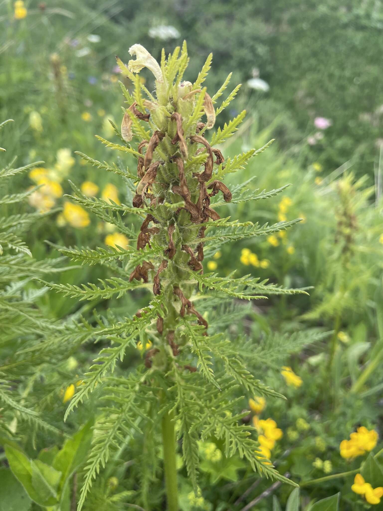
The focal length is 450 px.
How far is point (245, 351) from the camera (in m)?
0.232
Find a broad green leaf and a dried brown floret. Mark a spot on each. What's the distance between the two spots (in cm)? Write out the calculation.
Broad green leaf: at (34, 476), depth ≈ 20.4 cm
Dried brown floret: at (209, 160), depth ≈ 17.8 cm
Gap in the image plane ≈ 15.7 cm
Depth gap = 20.4 − 17.8 = 2.6 cm
Straight-line distance = √(gap in the image plane² + depth gap²) = √(15.7² + 2.6²) = 15.9 cm
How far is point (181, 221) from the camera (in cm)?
19.3
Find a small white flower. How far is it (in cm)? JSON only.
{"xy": [144, 62], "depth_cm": 18.3}
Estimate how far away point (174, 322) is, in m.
0.215
